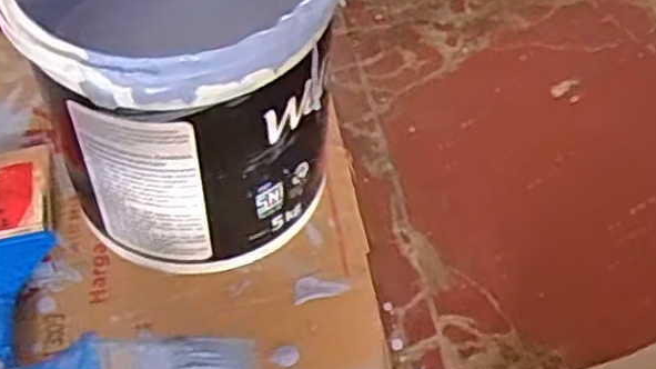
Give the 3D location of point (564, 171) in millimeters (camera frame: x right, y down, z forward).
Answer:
(167, -9, 573)

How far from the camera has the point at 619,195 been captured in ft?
1.837

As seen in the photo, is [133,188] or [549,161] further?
[549,161]

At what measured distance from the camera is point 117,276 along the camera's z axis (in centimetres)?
50.2

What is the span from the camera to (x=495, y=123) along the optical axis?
600 mm

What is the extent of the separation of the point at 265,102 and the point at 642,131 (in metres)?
0.323

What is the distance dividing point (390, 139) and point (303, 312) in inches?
6.32

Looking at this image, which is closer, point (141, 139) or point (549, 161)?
point (141, 139)

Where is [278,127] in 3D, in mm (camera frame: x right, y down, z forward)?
(-27, -31, 426)

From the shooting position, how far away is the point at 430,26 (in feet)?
2.200

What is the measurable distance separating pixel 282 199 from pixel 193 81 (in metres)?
0.134

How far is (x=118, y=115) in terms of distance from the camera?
39.0 cm

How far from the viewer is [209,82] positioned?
0.368m

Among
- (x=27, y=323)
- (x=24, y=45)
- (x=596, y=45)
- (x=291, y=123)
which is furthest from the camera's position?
(x=596, y=45)

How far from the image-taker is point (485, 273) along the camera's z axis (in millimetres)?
524

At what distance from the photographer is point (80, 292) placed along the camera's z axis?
49.1 centimetres

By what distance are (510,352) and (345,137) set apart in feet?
0.624

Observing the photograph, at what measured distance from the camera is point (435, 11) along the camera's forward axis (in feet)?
2.231

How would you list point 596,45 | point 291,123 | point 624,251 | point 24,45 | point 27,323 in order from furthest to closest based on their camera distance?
point 596,45 → point 624,251 → point 27,323 → point 291,123 → point 24,45

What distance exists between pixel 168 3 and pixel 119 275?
0.589ft

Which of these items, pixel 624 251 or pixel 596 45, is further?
pixel 596 45

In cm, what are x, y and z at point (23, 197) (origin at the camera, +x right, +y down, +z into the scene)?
(-19.8, 0.8, 51.0)

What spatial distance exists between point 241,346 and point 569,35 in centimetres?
41.3
